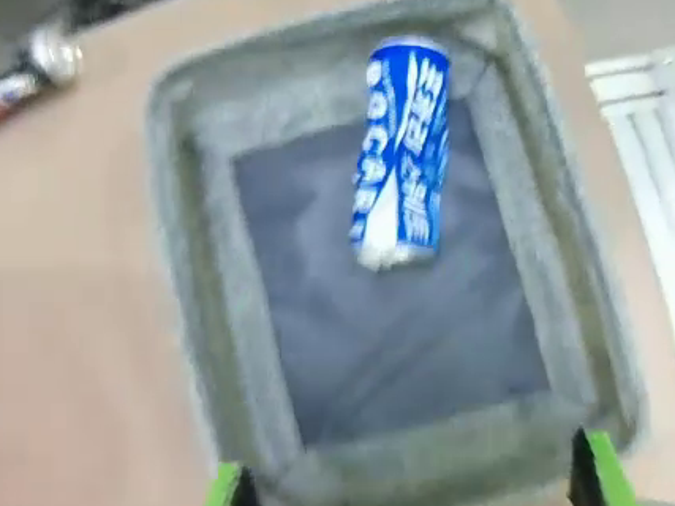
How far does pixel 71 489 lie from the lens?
14.37 inches

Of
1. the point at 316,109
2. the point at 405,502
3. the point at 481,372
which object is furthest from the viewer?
the point at 316,109

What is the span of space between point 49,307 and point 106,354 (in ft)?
0.204

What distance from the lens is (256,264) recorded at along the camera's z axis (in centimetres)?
36.5

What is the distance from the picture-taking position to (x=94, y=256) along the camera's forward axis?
1.287 feet

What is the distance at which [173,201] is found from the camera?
0.312 metres

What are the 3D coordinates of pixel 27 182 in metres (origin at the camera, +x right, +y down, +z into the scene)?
(-0.248, -0.061, 0.413)

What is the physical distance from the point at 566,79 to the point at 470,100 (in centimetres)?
7.5

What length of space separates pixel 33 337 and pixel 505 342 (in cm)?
33.6

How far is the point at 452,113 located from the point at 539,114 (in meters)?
0.076

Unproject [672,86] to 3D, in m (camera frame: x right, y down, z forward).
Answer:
(0.328, -0.175, 0.488)

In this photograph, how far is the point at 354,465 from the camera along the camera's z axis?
13.07 inches

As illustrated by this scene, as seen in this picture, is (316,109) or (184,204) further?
(316,109)

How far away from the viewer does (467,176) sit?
360mm

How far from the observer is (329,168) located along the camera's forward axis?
1.216 ft

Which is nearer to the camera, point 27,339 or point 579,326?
point 579,326

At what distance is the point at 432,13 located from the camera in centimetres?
32.1

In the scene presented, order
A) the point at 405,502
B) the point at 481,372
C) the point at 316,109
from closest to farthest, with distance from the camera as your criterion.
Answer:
the point at 405,502
the point at 481,372
the point at 316,109

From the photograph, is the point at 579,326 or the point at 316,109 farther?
the point at 316,109

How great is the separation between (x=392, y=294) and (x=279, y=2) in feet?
0.781

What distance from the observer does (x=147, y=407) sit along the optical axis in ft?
1.206

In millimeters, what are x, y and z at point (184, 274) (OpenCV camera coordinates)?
(-84, 11, 307)

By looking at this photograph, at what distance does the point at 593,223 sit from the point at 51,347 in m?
0.369
